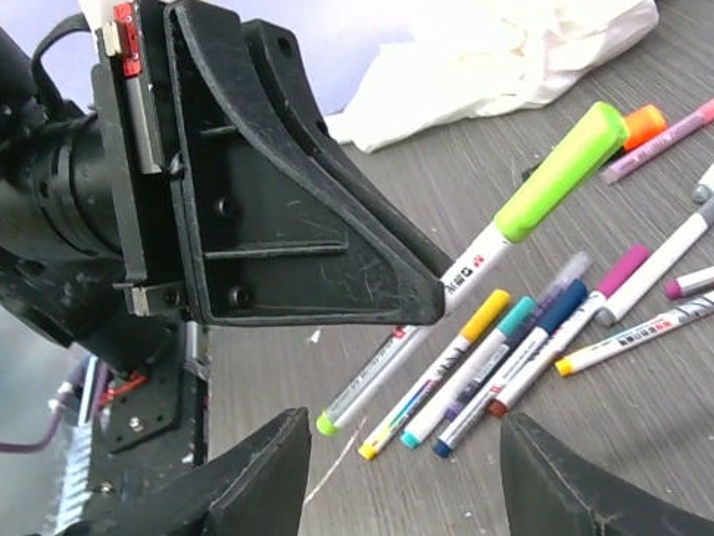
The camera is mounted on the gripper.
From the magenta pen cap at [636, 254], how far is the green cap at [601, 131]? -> 0.235 metres
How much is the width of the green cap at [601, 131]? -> 0.011 metres
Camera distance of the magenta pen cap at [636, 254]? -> 0.359 metres
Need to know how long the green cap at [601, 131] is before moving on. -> 0.041 metres
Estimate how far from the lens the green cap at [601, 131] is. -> 0.144 metres
